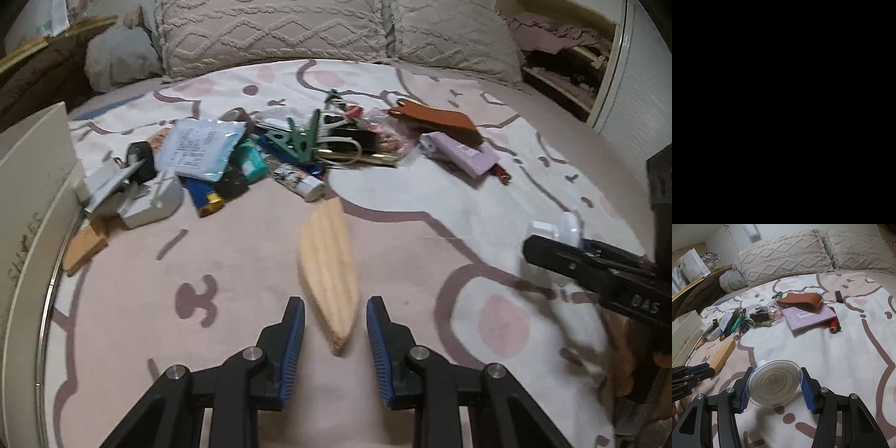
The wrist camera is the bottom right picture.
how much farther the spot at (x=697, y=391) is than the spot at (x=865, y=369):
43 mm
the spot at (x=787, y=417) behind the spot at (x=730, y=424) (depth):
56 mm
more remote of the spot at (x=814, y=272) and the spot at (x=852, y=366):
The spot at (x=814, y=272)
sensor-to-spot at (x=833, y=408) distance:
54 mm
